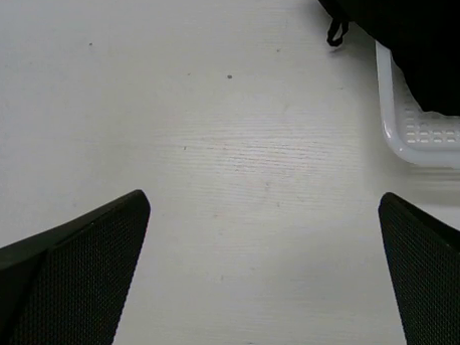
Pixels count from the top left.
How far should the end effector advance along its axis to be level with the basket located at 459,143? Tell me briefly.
230 mm ahead.
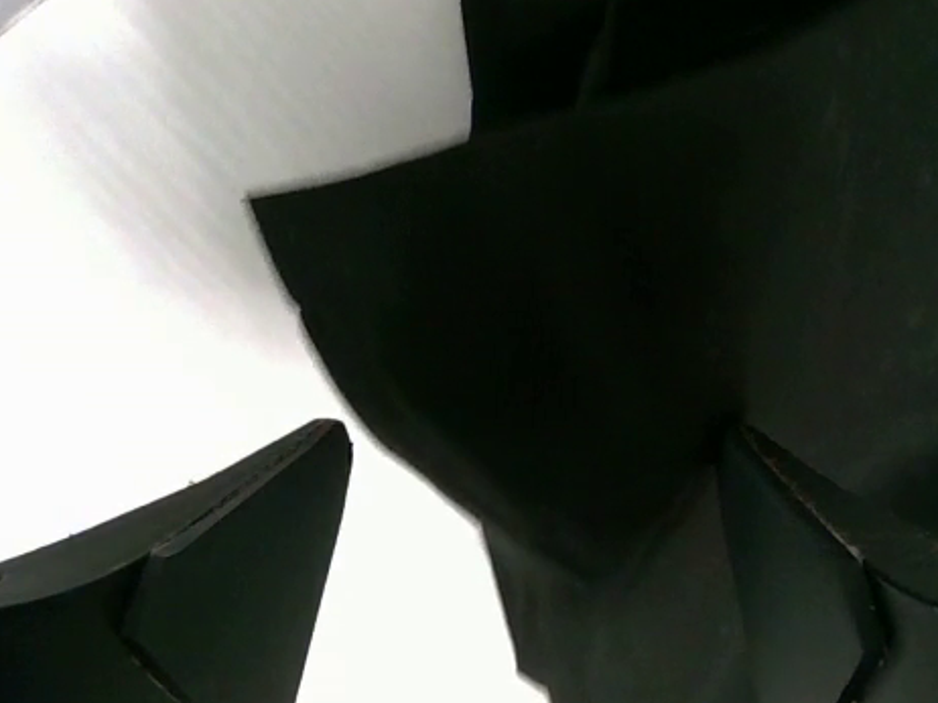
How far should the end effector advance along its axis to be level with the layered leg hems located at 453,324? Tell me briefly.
24 mm ahead.
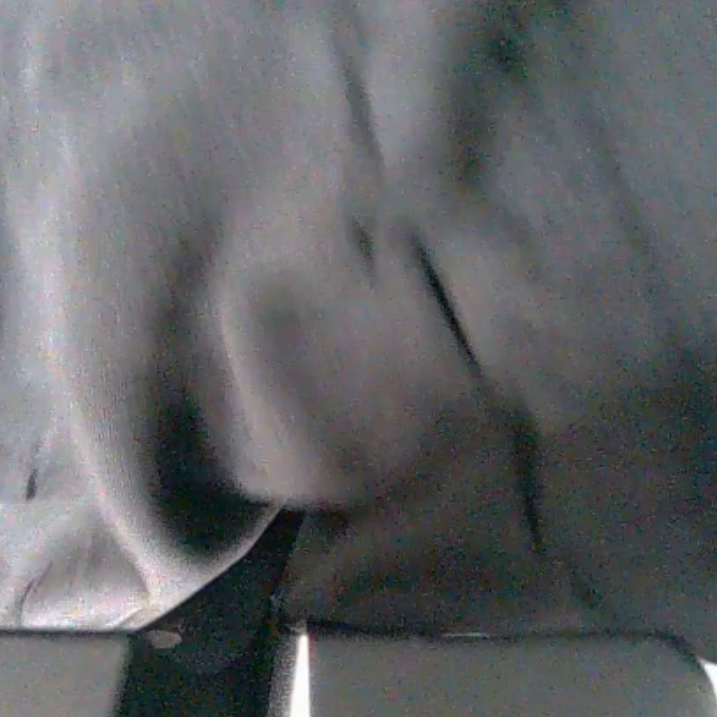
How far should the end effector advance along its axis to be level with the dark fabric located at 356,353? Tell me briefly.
7 mm ahead.
